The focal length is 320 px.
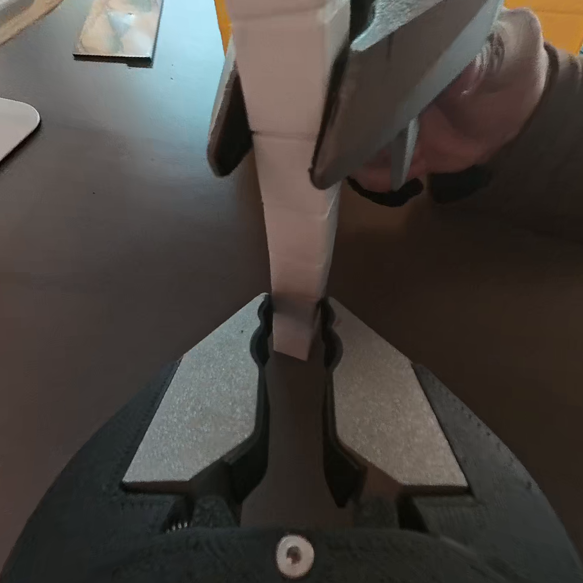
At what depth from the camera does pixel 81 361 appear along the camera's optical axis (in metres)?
0.173

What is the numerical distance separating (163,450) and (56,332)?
0.509ft

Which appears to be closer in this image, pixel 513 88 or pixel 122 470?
pixel 122 470

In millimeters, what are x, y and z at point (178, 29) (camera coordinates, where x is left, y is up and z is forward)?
(123, 280, 394)

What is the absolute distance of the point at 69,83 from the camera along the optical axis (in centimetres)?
32.3

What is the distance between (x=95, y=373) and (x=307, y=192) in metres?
0.150

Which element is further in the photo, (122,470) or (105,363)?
(105,363)

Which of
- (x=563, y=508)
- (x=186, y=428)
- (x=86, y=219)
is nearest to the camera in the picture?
(x=186, y=428)

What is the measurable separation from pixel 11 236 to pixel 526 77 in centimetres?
30.7

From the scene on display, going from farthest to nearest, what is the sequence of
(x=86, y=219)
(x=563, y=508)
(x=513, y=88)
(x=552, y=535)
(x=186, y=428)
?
(x=86, y=219) → (x=513, y=88) → (x=563, y=508) → (x=186, y=428) → (x=552, y=535)

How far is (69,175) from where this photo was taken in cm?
25.4

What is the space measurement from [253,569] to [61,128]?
1.137 ft

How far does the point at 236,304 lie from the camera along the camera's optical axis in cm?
19.8

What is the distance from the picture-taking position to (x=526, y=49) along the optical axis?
0.158m

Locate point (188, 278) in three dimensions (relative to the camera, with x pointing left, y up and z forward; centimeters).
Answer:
(6.5, 0.6, 20.7)

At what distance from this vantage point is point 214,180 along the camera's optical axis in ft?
0.852

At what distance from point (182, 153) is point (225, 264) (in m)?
0.119

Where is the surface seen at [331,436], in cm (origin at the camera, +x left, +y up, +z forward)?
(-0.9, -3.3, 7.0)

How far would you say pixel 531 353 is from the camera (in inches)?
7.39

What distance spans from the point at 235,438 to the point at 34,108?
348 millimetres

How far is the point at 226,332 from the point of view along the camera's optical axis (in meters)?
0.107

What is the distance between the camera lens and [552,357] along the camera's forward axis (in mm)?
187

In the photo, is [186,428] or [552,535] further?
[186,428]
